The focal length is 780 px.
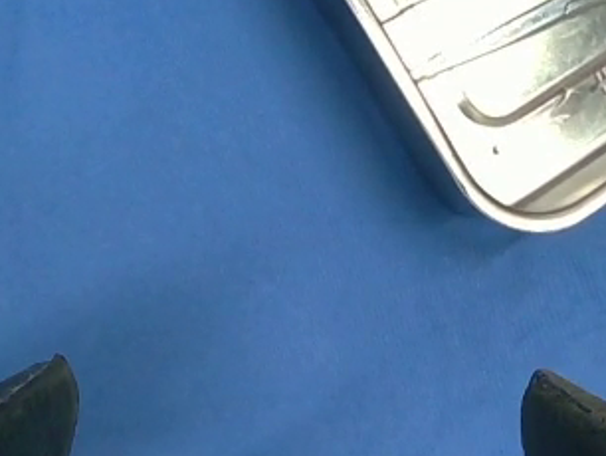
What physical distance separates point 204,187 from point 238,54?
4.5cm

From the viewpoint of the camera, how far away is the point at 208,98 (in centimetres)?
25.4

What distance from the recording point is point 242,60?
258 millimetres

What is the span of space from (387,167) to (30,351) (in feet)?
0.423

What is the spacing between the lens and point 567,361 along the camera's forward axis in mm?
271

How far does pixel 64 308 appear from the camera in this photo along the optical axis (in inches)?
9.37

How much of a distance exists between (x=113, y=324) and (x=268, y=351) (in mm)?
50

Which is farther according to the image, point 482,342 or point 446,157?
point 482,342

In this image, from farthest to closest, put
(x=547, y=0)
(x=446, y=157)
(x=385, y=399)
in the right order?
(x=547, y=0), (x=385, y=399), (x=446, y=157)

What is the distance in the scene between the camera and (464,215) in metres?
0.265

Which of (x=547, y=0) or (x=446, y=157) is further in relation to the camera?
(x=547, y=0)

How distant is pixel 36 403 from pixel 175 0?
163 mm

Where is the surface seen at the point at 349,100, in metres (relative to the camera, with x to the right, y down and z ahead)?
(0.016, -0.042, 0.264)

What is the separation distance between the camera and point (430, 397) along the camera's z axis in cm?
25.9

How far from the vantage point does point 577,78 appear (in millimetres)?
282

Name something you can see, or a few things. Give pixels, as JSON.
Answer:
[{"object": "tray", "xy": [515, 195]}]

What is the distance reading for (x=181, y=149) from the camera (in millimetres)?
251

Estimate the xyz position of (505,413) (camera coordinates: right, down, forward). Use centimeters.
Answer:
(7.0, 6.4, 26.4)
